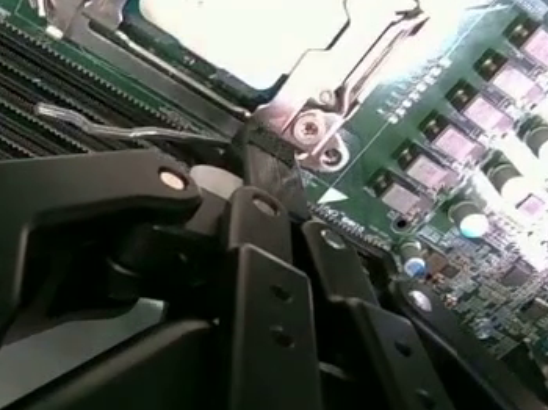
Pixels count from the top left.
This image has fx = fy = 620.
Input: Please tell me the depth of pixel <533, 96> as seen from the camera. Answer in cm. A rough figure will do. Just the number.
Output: 17
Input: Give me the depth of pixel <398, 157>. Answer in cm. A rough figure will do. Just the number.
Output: 18
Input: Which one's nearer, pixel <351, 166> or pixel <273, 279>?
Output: pixel <273, 279>
